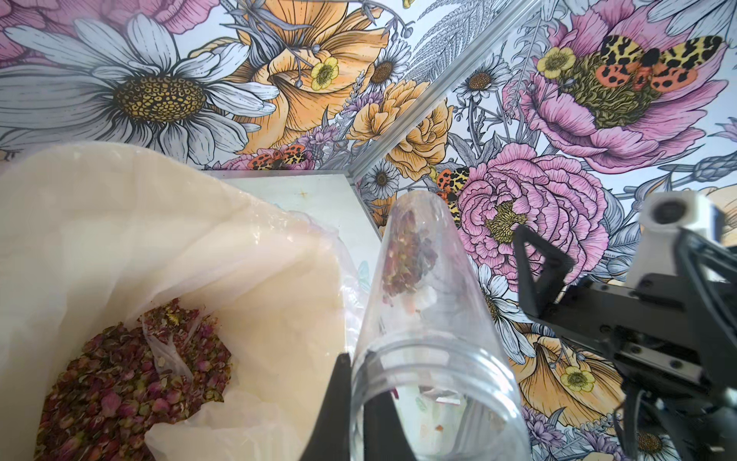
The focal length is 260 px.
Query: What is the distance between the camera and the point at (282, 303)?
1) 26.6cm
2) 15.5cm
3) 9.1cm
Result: 1
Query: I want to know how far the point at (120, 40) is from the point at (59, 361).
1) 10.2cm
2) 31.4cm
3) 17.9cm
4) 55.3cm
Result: 2
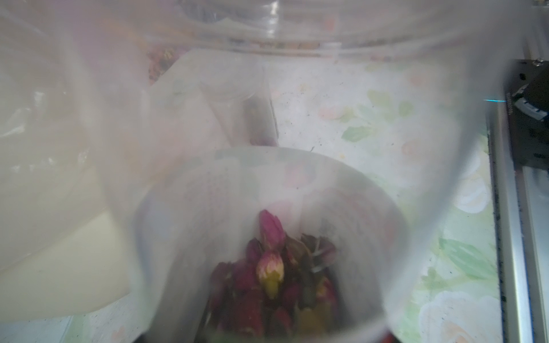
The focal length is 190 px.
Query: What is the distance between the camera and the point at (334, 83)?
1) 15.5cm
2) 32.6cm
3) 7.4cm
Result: 2
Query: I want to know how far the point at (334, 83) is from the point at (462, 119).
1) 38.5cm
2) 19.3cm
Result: 2
